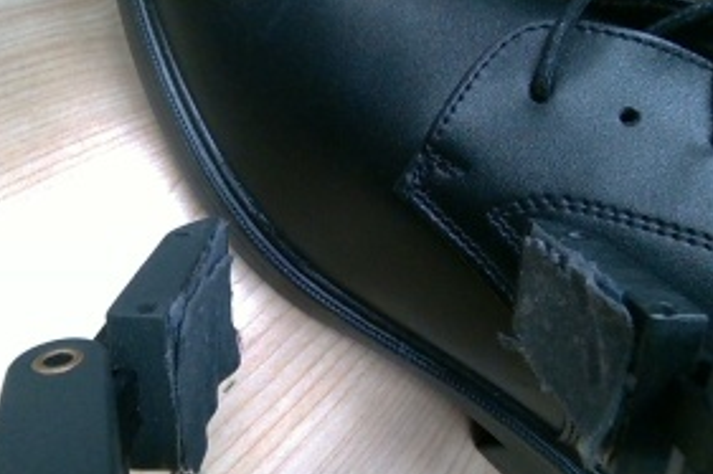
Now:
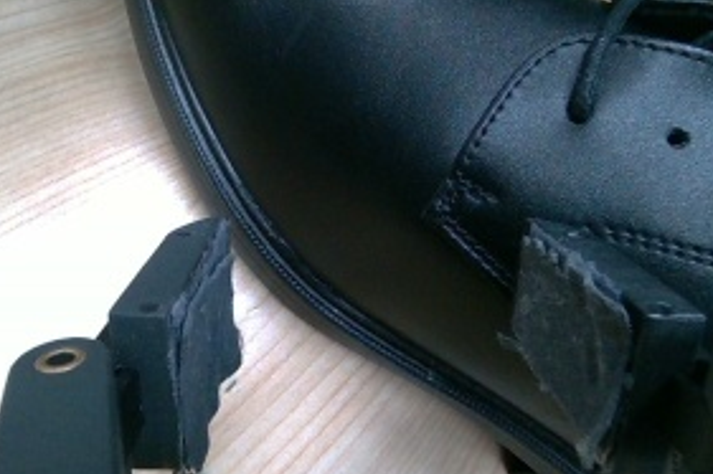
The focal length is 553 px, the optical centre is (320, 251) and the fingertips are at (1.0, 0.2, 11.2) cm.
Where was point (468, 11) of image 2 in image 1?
out of view
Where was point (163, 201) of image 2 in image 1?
[147, 179]
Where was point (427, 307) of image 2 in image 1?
[400, 280]
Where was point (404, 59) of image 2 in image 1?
[380, 41]
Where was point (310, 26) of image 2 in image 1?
[291, 9]
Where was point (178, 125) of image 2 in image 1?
[164, 105]
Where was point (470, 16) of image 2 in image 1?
[443, 3]
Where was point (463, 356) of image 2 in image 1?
[434, 329]
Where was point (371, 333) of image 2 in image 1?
[347, 307]
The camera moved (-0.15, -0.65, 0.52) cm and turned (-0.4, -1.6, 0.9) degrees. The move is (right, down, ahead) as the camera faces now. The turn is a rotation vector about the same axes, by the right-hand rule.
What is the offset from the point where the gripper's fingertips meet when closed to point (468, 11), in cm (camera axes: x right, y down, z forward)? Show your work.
In image 1: out of view, so can't triangulate
Depth by eye ≈ 10.1 cm
Right of the camera = (x − centre x) × depth ÷ focal length = (468 − 320) × 10.1 ÷ 553 = 2.7 cm
Down from the camera = (y − centre y) × depth ÷ focal length = (11 − 251) × 10.1 ÷ 553 = -4.4 cm
From the fingertips = (right, down, depth) − fingertips = (2.7, -4.4, 10.1) − (1.0, 0.2, 11.2) = (1.7, -4.6, -1.1) cm
Would the fingertips close on that exact spot? no
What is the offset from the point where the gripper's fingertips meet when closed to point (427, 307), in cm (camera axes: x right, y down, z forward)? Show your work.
In image 1: (400, 280)
Lens distortion: small
With the camera's turn undone = (400, 280) rotated by (0.4, 1.6, -0.9) degrees = (416, 275)
Shift in y = 275 − 307 = -32 px
Pixels from centre = 275 − 251 = 24 px
Depth = (focal length × move down − pixels from centre × move ahead) ÷ shift = (553 × (-0.65) − 24 × 0.52) ÷ (-32) = (-359.45 − 12.48) ÷ (-32) = -371.93 ÷ (-32) = 11.6 cm
Right of the camera = (x − centre x) × depth ÷ focal length = (427 − 320) × 11.6 ÷ 553 = 2.2 cm
Down from the camera = (y − centre y) × depth ÷ focal length = (307 − 251) × 11.6 ÷ 553 = 1.2 cm
From the fingertips = (right, down, depth) − fingertips = (2.2, 1.2, 11.6) − (1.0, 0.2, 11.2) = (1.2, 1.0, 0.4) cm
Would the fingertips close on that exact spot? maybe
